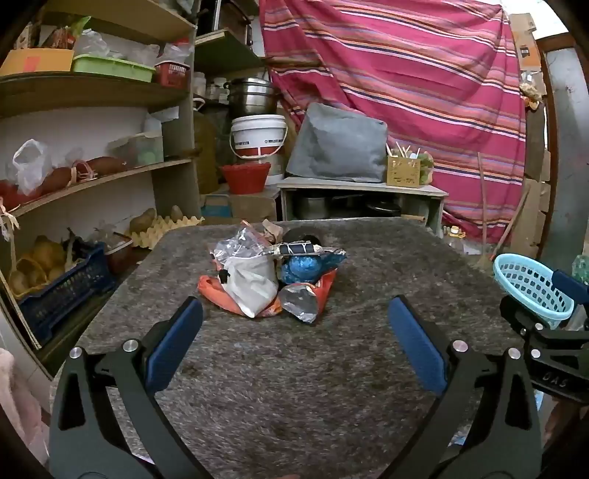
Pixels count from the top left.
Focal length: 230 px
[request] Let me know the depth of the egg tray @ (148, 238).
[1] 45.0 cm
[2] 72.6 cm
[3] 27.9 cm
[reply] 2
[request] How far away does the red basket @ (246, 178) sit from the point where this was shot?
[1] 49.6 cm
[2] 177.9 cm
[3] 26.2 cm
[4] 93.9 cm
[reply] 4
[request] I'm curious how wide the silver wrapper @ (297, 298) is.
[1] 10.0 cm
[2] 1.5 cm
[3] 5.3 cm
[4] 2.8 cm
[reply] 3
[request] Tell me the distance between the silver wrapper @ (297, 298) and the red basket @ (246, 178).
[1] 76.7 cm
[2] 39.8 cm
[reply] 1
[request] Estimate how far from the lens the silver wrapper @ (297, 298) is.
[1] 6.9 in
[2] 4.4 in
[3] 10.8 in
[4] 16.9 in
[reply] 3
